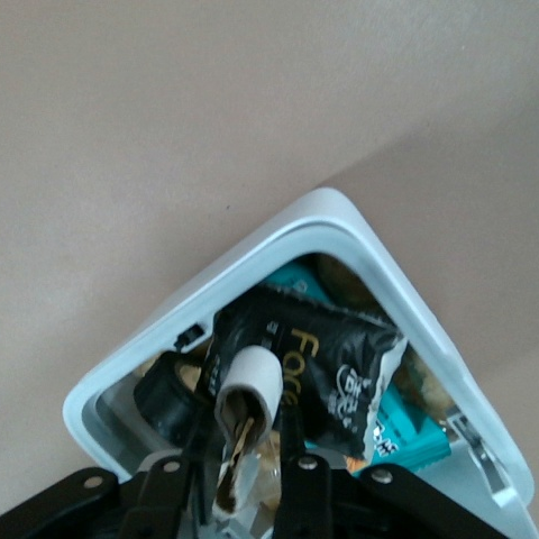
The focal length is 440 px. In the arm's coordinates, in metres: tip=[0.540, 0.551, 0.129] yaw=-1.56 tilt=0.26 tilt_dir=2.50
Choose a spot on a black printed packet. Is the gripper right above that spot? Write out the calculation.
Black printed packet: at (332, 359)
Spot straight below the gripper: (249, 429)
Gap right in the picture ≈ 0.030 m
Gap up in the picture ≈ 0.031 m
Picture right, in the arm's axes = (cos(yaw), sin(yaw)) = (cos(-1.56), sin(-1.56)) = (0.011, -1.000)
Picture up, in the arm's axes = (-sin(yaw), cos(yaw)) = (1.000, 0.011)
Move = gap right · picture right + gap up · picture up = 0.030 · (0.011, -1.000) + 0.031 · (1.000, 0.011) = (0.031, -0.030) m
New position = tip + move = (0.540, 0.551) + (0.031, -0.030) = (0.571, 0.521) m
Length of the move = √(0.031² + (-0.030)²) = 0.043 m
Lined up (within 0.02 m)? 0.043 ≥ 0.02, so no
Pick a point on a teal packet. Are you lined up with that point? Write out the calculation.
Teal packet: at (411, 434)
Spot straight below the gripper: (249, 429)
Gap right in the picture ≈ 0.065 m
Gap up in the picture ≈ -0.015 m
Picture right, in the arm's axes = (cos(yaw), sin(yaw)) = (cos(-1.56), sin(-1.56)) = (0.011, -1.000)
Picture up, in the arm's axes = (-sin(yaw), cos(yaw)) = (1.000, 0.011)
Move = gap right · picture right + gap up · picture up = 0.065 · (0.011, -1.000) + (-0.015) · (1.000, 0.011) = (-0.014, -0.065) m
New position = tip + move = (0.540, 0.551) + (-0.014, -0.065) = (0.526, 0.486) m
Length of the move = √((-0.014)² + (-0.065)²) = 0.066 m
Lined up (within 0.02 m)? 0.066 ≥ 0.02, so no
